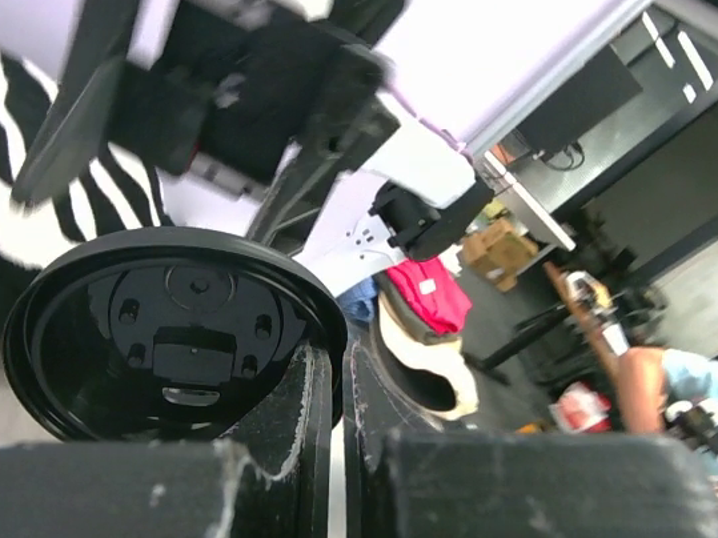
Looking at this photo, what's the depth of the spot at 505,329 in millimeters? No need to be exact. Tell me briefly.
The camera depth at the spot at 505,329 is 4136 millimeters.

Say the depth of the spot at 461,462. (Unit: millimeters) No need to be exact. Use a full sentence.
The spot at 461,462 has a depth from the camera of 33 millimeters.

From the camera's point of view, is the spot at 317,348 or the spot at 436,296 farther away? Use a full sentence.
Comparing how far the spot at 436,296 and the spot at 317,348 are from the camera, the farther is the spot at 436,296.

Which is the far one, the spot at 560,45 or the spot at 662,203? Use a full sentence.
Of the spot at 560,45 and the spot at 662,203, the camera is farther from the spot at 662,203.

Distance from camera to the spot at 152,277: does it exceed 200 millimeters?
Nope.

Give an estimate of the distance between the spot at 560,45 and the spot at 436,296. (Unit: millimeters) No need to be exact. Use a full sentence.
The straight-line distance between the spot at 560,45 and the spot at 436,296 is 527 millimeters.

